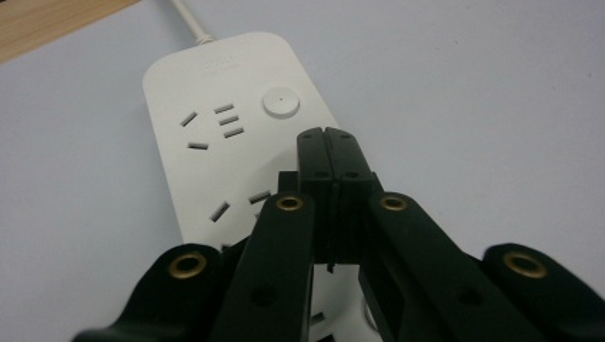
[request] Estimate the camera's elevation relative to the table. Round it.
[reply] 5 inches.
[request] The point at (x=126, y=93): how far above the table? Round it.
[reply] 0 inches.
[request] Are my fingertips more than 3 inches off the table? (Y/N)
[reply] N.
